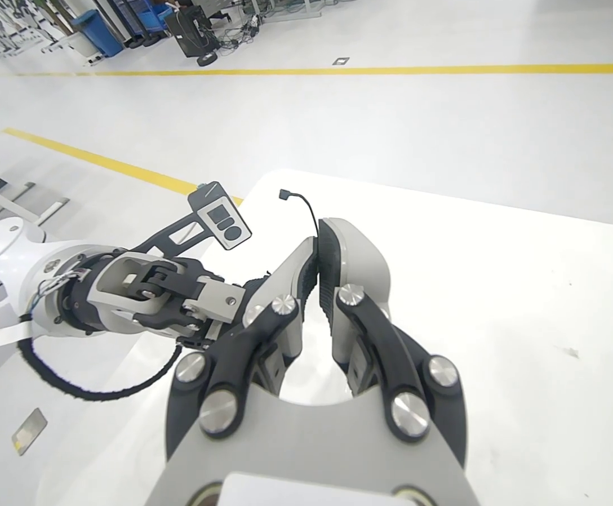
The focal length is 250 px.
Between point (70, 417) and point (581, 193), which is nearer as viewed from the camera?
point (581, 193)

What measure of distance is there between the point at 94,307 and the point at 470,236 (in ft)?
1.392

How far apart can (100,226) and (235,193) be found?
0.991 m

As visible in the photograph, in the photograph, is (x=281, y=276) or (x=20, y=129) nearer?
(x=281, y=276)

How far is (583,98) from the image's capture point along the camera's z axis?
1.196 meters

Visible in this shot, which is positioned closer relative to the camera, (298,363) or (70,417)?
(298,363)

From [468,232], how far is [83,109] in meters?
4.369

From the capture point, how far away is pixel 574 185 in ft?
3.298

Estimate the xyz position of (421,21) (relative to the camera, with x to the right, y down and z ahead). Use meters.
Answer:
(1.038, -2.082, 2.048)

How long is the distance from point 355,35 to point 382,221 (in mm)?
2785

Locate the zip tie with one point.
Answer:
(285,195)

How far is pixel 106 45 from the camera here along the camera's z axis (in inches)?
149.99

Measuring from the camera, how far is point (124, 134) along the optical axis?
7.971ft

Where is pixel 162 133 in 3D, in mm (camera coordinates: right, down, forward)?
(-1302, -1100, 2255)

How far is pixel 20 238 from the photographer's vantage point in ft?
0.689

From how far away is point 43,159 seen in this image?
2582mm

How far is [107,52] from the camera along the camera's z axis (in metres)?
3.843

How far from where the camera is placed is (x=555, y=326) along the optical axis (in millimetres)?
276
